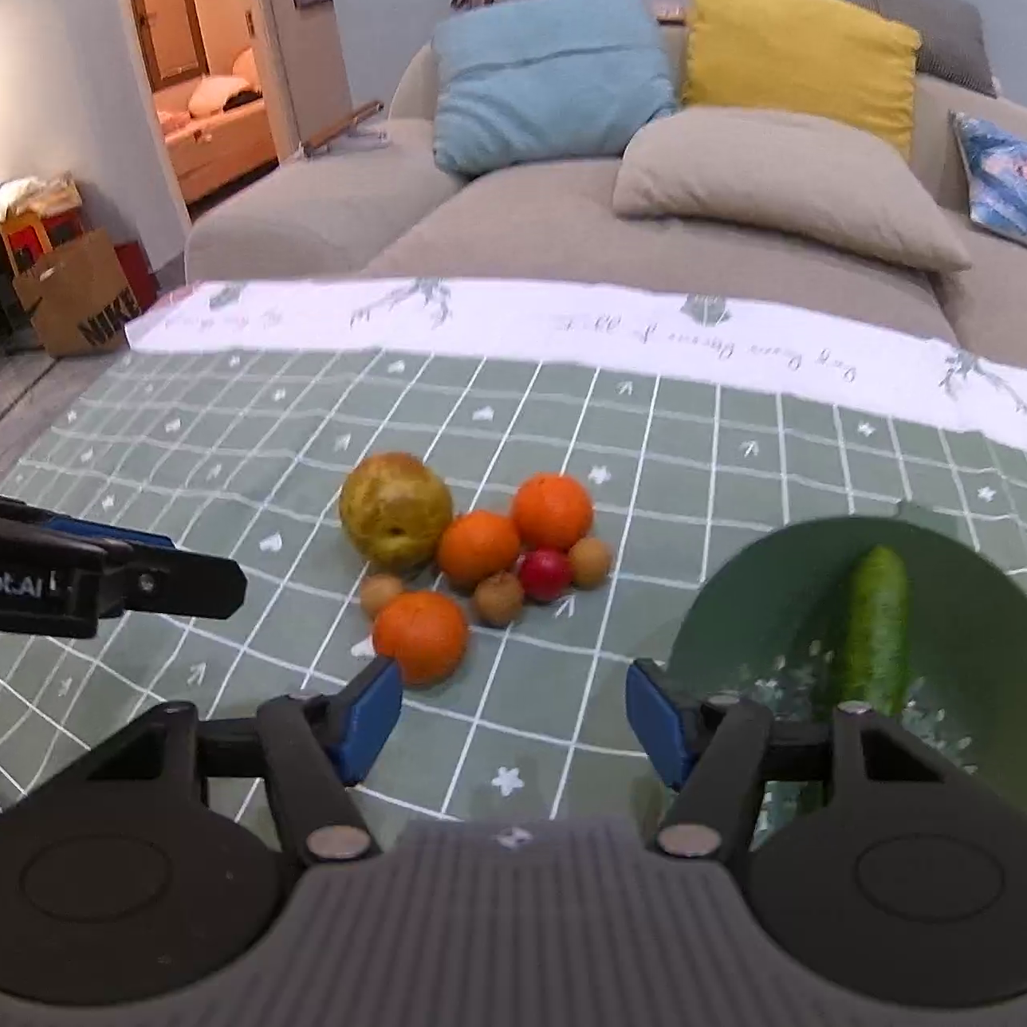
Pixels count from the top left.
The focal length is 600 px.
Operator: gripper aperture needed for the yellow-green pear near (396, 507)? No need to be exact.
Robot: roughly 62 millimeters
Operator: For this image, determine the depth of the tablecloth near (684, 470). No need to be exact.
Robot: roughly 373 millimeters
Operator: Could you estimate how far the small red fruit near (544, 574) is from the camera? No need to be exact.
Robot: roughly 303 millimeters
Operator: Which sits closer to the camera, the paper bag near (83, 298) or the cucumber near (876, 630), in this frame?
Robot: the cucumber
